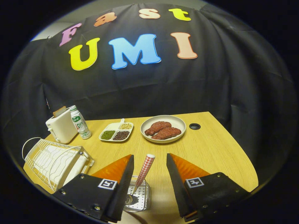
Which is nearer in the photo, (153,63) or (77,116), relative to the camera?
(77,116)

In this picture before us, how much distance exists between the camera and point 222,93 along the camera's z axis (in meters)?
0.646

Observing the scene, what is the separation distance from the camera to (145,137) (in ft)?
1.396

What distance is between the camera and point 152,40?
0.542m

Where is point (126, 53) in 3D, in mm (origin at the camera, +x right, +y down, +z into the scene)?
(-158, -465, 584)

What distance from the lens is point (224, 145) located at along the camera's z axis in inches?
11.43

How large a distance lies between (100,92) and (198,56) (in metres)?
0.784

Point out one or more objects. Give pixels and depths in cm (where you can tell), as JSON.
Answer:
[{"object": "pale round plate", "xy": [177, 123], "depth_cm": 47.4}, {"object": "wooden table", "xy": [216, 155], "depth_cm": 25.8}, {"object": "small perforated basket", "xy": [143, 197]}, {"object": "white wire dish rack", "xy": [54, 162]}, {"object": "red-and-white checked handle", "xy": [145, 170], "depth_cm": 13.7}, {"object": "green-labelled bottle", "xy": [79, 126], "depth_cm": 40.6}]

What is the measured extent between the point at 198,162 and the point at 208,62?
2.451ft

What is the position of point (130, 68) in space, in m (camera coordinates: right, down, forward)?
(-0.132, -0.343, 0.635)

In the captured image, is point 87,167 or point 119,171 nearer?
point 119,171

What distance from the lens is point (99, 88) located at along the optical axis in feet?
2.228

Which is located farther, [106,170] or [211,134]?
[211,134]

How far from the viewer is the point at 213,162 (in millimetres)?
237

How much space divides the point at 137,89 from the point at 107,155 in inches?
20.89

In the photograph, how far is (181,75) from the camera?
0.656 meters

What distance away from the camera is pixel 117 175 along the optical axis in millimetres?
80

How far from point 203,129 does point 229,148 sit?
172 millimetres
